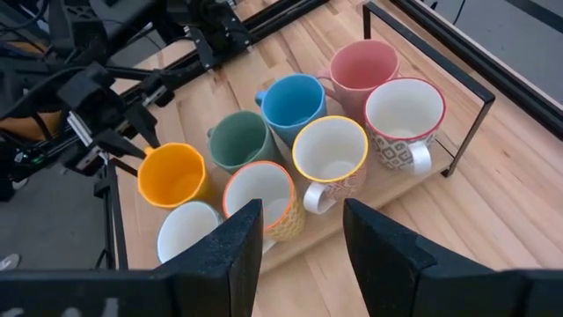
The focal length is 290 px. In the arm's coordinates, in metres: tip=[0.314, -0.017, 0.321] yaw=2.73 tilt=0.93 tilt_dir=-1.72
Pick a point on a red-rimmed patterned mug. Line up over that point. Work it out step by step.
Red-rimmed patterned mug: pixel (405, 102)
Going straight down, the gripper lands at: (369, 293)
Gap right in the image: about 0.081 m
Gap up in the image: about 0.190 m
Image right, in the arm's axes = (cos(yaw), sin(yaw)) = (cos(2.73), sin(2.73)) = (-0.916, 0.400)
Image up, in the arm's axes = (-sin(yaw), cos(yaw)) = (-0.400, -0.916)
Move = gap right * image right + gap up * image up = 0.081 * (-0.916, 0.400) + 0.190 * (-0.400, -0.916) = (-0.150, -0.142) m
Goal = tip + move = (0.314, -0.017) + (-0.150, -0.142) = (0.164, -0.159) m
Length of the move = sqrt((-0.150)^2 + (-0.142)^2) = 0.207 m
Lined up already (within 0.02 m)? 0.207 >= 0.02, so no
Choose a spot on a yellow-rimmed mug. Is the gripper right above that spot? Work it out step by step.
Yellow-rimmed mug: pixel (174, 183)
Going straight down, the gripper lands at: (369, 293)
Gap right in the image: about -0.248 m
Gap up in the image: about 0.144 m
Image right, in the arm's axes = (cos(yaw), sin(yaw)) = (cos(2.73), sin(2.73)) = (-0.916, 0.400)
Image up, in the arm's axes = (-sin(yaw), cos(yaw)) = (-0.400, -0.916)
Move = gap right * image right + gap up * image up = -0.248 * (-0.916, 0.400) + 0.144 * (-0.400, -0.916) = (0.170, -0.231) m
Goal = tip + move = (0.314, -0.017) + (0.170, -0.231) = (0.484, -0.248) m
Length of the move = sqrt(0.170^2 + (-0.231)^2) = 0.287 m
Lined up (within 0.02 m)? 0.287 >= 0.02, so no
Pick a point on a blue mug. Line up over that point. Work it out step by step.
Blue mug: pixel (292, 102)
Going straight down, the gripper lands at: (369, 293)
Gap right in the image: about -0.068 m
Gap up in the image: about 0.257 m
Image right, in the arm's axes = (cos(yaw), sin(yaw)) = (cos(2.73), sin(2.73)) = (-0.916, 0.400)
Image up, in the arm's axes = (-sin(yaw), cos(yaw)) = (-0.400, -0.916)
Move = gap right * image right + gap up * image up = -0.068 * (-0.916, 0.400) + 0.257 * (-0.400, -0.916) = (-0.041, -0.263) m
Goal = tip + move = (0.314, -0.017) + (-0.041, -0.263) = (0.273, -0.280) m
Length of the move = sqrt((-0.041)^2 + (-0.263)^2) = 0.266 m
Lined up already (within 0.02 m)? 0.266 >= 0.02, so no
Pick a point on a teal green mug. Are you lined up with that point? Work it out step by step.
Teal green mug: pixel (241, 143)
Going straight down, the gripper lands at: (369, 293)
Gap right in the image: about -0.151 m
Gap up in the image: about 0.203 m
Image right, in the arm's axes = (cos(yaw), sin(yaw)) = (cos(2.73), sin(2.73)) = (-0.916, 0.400)
Image up, in the arm's axes = (-sin(yaw), cos(yaw)) = (-0.400, -0.916)
Move = gap right * image right + gap up * image up = -0.151 * (-0.916, 0.400) + 0.203 * (-0.400, -0.916) = (0.057, -0.246) m
Goal = tip + move = (0.314, -0.017) + (0.057, -0.246) = (0.371, -0.263) m
Length of the move = sqrt(0.057^2 + (-0.246)^2) = 0.253 m
Lined up (within 0.02 m)? 0.253 >= 0.02, so no
